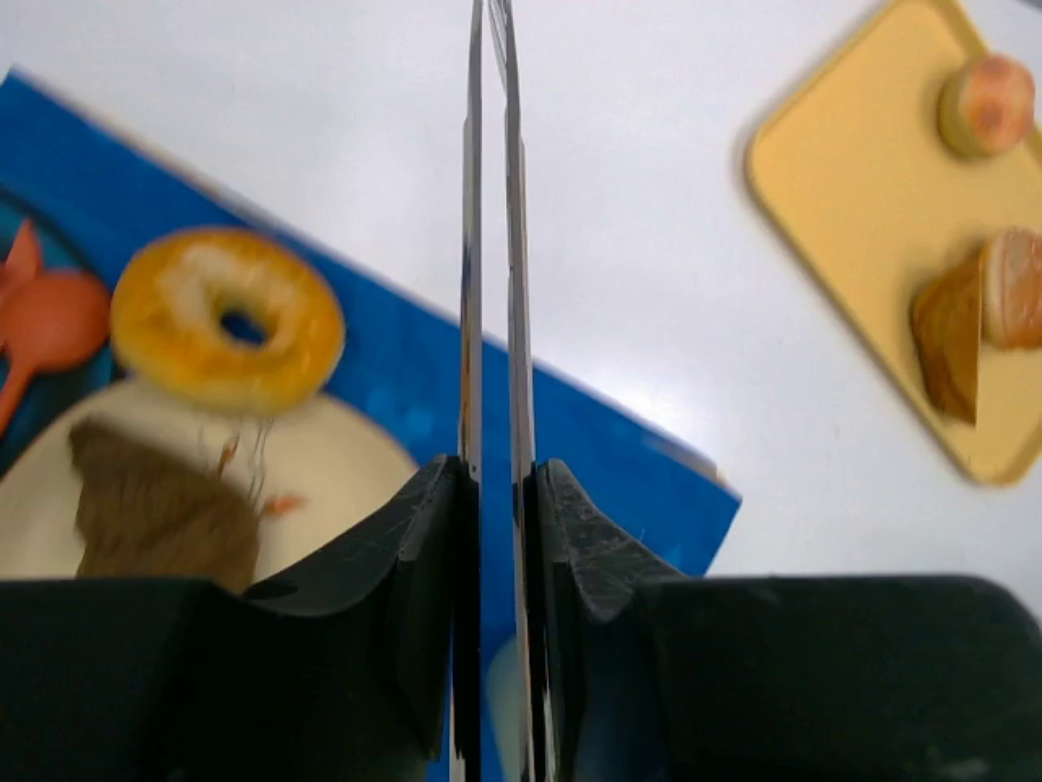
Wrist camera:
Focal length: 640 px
Looking through the camera, how would the yellow plastic tray @ (852, 170) have to move, left/right, up/down and forward/back, to end up at the donut @ (197, 276)? Use cm. Use signs: + is right and up and forward. Format: JSON -> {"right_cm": -35, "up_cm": -10, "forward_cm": -16}
The donut wider than 4.6cm? Format: JSON -> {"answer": true}
